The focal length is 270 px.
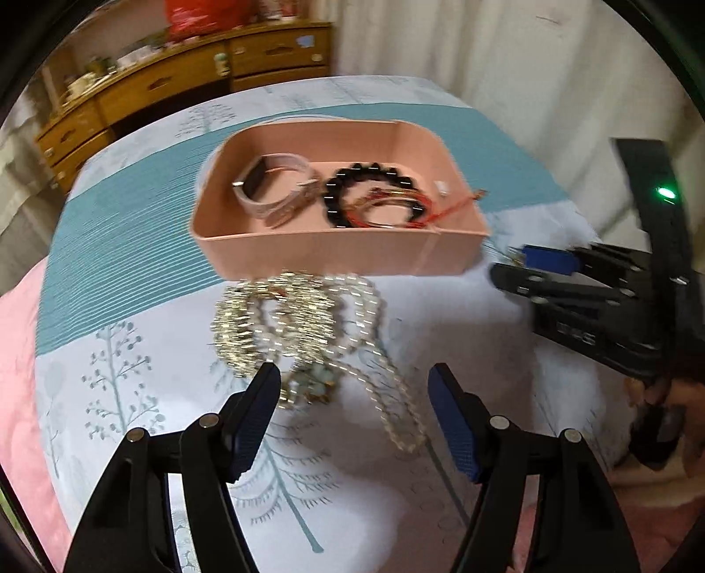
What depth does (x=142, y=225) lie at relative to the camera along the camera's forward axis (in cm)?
18.6

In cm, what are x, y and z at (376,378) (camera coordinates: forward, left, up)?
(15.1, -1.5, -4.5)

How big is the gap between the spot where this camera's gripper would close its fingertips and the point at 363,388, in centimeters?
2.4

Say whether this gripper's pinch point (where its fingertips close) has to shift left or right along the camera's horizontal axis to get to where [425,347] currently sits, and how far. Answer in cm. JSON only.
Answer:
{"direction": "right", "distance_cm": 4.6}

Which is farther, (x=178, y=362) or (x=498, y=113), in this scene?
(x=498, y=113)

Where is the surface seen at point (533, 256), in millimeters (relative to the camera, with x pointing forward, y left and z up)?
(182, -148, 35)

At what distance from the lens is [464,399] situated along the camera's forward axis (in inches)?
3.36

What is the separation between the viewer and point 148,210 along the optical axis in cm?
19.4

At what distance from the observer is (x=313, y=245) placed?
14.5 cm

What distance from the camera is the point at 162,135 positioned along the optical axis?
0.839 ft

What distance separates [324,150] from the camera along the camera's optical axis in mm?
216

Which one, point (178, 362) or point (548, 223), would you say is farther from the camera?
point (548, 223)

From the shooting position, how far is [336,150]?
21.7 centimetres

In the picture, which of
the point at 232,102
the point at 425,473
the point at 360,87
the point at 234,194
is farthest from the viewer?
the point at 360,87

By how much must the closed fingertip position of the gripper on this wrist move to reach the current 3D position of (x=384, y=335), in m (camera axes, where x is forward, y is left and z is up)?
(0.032, -0.020, 0.013)

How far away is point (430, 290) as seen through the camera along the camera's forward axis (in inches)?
7.05

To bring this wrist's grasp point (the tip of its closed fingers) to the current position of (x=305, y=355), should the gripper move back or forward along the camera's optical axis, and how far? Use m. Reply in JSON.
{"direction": "forward", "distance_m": 0.021}

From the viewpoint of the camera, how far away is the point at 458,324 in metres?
0.17

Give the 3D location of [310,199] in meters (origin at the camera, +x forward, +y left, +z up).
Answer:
(0.202, 0.032, 0.078)

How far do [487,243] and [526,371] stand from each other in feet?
0.36

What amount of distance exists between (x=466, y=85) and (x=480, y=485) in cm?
60.9

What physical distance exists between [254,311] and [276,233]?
0.05 m

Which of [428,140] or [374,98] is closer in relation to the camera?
[428,140]

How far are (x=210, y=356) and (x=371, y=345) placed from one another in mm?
98

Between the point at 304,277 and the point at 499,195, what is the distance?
21.8 cm

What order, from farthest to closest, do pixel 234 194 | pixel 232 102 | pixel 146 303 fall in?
1. pixel 232 102
2. pixel 234 194
3. pixel 146 303

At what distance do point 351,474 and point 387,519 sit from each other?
3.7 centimetres
